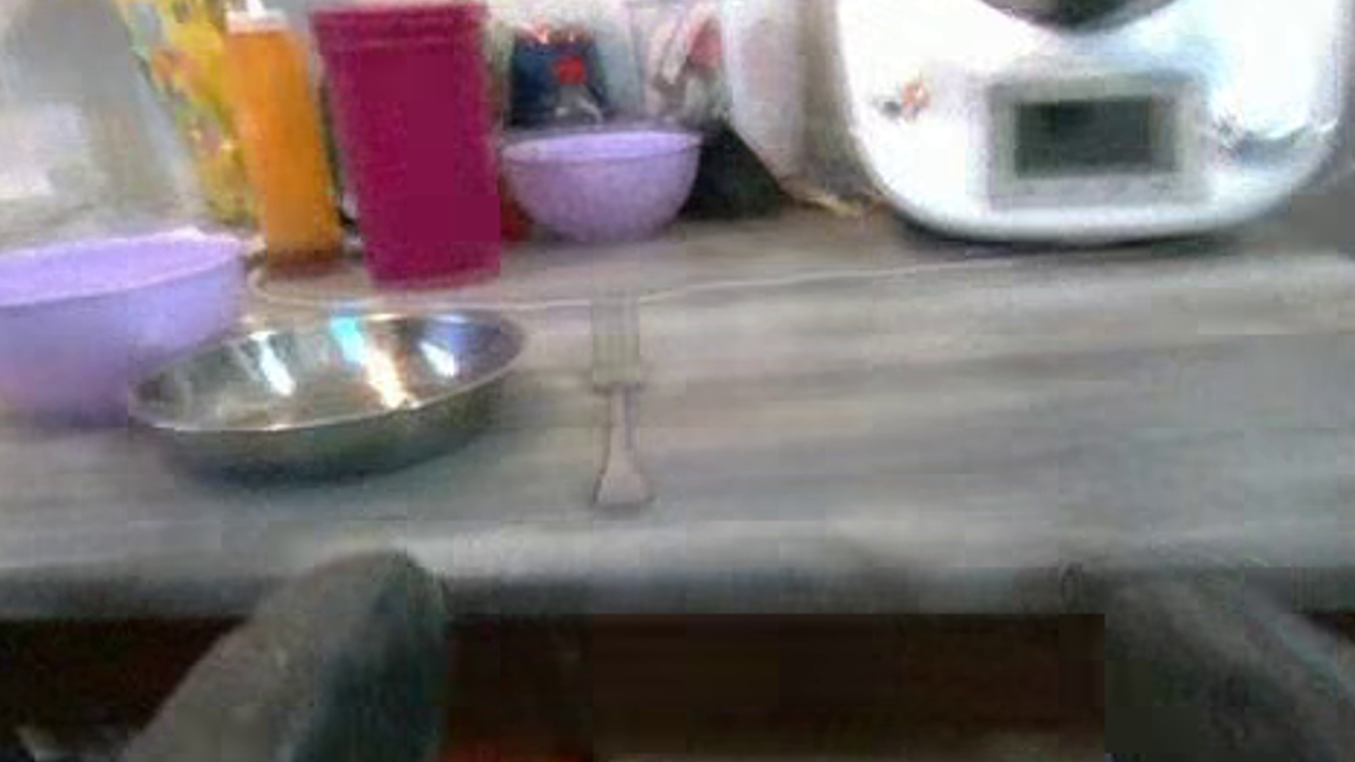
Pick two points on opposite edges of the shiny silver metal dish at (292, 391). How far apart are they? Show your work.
Real span: about 14.4 cm
Opposite edges: (135, 391), (501, 391)
Apparent span = 501 - 135 = 366 px
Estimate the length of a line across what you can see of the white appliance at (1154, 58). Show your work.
Real span: about 27.4 cm
Opposite edges: (838, 58), (1347, 58)
Apparent span = 1347 - 838 = 509 px
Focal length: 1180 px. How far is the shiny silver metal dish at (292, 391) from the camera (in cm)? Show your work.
Depth = focal length * real span / apparent span = 1180 * 14.4 / 366 = 46.4 cm
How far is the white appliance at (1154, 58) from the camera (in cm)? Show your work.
Depth = focal length * real span / apparent span = 1180 * 27.4 / 509 = 63.5 cm
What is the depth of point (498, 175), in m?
0.783
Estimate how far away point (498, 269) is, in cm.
73.0
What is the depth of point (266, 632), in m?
0.082
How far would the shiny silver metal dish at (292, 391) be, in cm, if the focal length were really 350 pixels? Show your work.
Depth = focal length * real span / apparent span = 350 * 14.4 / 366 = 13.8 cm
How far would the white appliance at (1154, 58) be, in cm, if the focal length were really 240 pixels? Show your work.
Depth = focal length * real span / apparent span = 240 * 27.4 / 509 = 12.9 cm
